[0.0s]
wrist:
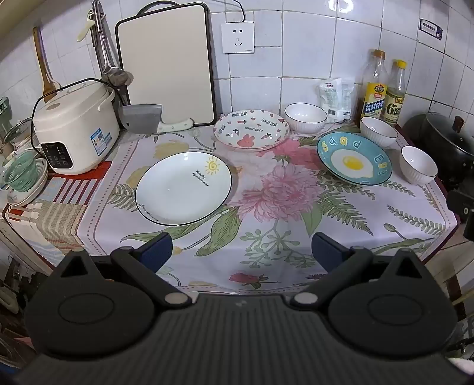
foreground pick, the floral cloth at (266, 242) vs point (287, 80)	The floral cloth at (266, 242)
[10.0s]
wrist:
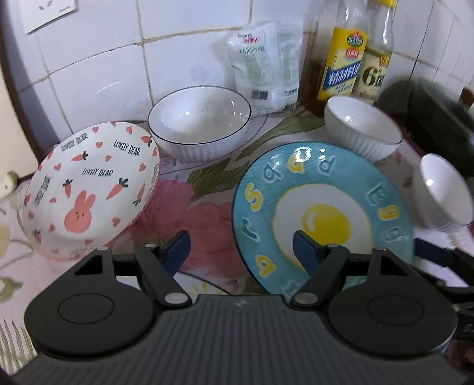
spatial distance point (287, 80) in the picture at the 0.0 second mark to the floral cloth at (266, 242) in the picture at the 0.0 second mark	47.4cm
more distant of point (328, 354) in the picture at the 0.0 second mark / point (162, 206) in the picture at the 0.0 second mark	Point (162, 206) in the picture at the 0.0 second mark
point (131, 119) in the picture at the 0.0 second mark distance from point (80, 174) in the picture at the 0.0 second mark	23.8cm
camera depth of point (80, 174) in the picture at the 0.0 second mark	52.8cm
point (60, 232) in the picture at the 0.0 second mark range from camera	39.9cm
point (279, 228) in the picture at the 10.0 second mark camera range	22.1cm
